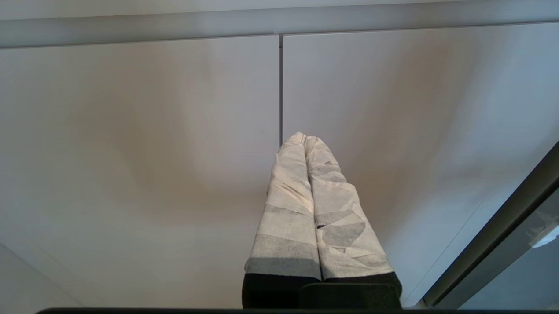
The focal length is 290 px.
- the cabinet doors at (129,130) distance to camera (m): 0.39
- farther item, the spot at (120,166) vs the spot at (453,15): spot at (120,166)
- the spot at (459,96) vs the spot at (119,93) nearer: spot at (119,93)
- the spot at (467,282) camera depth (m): 0.88
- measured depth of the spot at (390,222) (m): 0.66
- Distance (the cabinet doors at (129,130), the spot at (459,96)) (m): 0.48
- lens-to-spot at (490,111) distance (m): 0.47
